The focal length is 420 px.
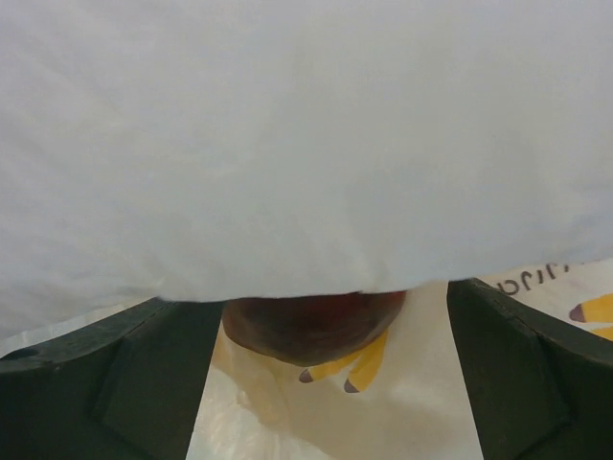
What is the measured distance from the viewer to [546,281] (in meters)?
0.185

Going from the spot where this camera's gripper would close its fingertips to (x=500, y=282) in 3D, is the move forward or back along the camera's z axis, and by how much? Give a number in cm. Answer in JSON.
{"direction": "forward", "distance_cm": 4.5}

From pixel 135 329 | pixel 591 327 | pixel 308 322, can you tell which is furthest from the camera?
pixel 591 327

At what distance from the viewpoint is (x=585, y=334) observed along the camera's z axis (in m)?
0.084

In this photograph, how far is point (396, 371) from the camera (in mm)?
182

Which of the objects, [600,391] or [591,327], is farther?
[591,327]

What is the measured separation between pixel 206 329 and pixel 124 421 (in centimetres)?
5.0

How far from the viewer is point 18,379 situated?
0.059m

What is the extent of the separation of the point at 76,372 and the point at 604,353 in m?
0.092

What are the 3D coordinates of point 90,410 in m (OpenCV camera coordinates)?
(-0.037, 0.031, 0.074)

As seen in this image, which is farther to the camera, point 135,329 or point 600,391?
point 135,329

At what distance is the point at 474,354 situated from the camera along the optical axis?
117 millimetres

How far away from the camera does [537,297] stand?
0.185 meters

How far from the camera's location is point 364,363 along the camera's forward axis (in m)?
0.185

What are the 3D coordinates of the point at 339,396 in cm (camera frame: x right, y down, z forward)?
(1.5, 7.4, 18.5)

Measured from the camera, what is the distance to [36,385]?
62 mm

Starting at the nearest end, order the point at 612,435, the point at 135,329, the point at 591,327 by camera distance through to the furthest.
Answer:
the point at 612,435
the point at 135,329
the point at 591,327

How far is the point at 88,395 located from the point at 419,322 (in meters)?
0.145

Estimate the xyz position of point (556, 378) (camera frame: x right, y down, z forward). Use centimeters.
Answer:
(4.6, 2.8, 7.3)

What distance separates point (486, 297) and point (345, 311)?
0.156ft

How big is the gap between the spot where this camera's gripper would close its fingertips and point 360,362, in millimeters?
57

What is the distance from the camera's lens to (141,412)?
0.303ft

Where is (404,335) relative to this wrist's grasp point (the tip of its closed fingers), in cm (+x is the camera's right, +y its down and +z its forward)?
(3.5, 3.0, 3.7)

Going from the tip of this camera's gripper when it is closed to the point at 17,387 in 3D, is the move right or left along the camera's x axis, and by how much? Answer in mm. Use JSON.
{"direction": "left", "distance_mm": 49}

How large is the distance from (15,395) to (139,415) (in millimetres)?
39

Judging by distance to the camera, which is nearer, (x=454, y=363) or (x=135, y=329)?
(x=135, y=329)

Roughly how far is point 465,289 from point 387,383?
7.4 centimetres
